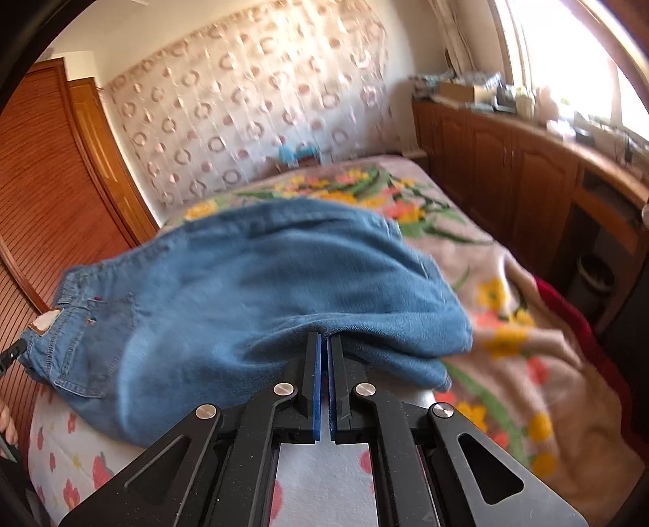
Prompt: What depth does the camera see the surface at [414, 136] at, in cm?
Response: 172.5

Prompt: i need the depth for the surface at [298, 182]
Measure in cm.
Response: 126.1

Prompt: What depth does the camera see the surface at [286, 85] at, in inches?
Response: 57.6

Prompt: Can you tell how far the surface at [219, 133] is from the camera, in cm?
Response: 163.5

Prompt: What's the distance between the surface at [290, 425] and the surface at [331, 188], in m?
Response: 1.131

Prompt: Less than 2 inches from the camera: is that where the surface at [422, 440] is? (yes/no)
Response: No

